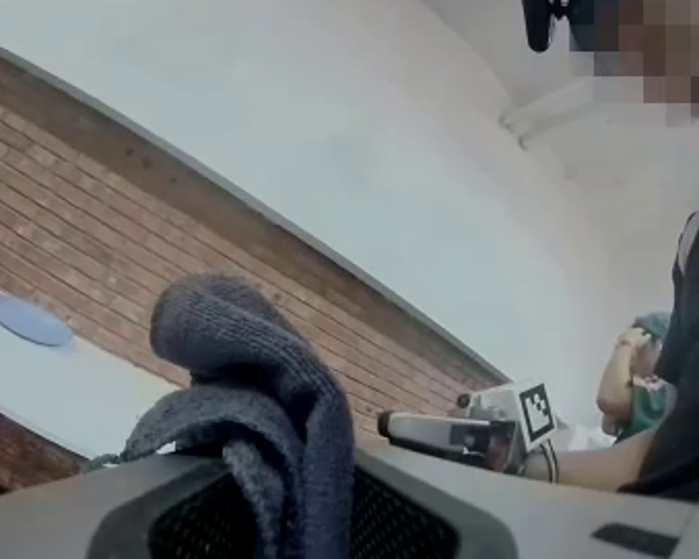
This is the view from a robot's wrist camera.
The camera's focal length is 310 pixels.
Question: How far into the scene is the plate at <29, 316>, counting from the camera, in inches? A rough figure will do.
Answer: 23 in

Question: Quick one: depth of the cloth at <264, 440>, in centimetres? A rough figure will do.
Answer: 8 cm

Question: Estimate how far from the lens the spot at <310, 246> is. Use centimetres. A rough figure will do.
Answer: 122 cm

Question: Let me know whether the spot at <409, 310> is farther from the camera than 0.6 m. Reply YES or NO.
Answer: YES

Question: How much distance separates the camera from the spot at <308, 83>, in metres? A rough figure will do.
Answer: 1.12 m

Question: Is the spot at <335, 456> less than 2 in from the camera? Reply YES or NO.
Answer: NO

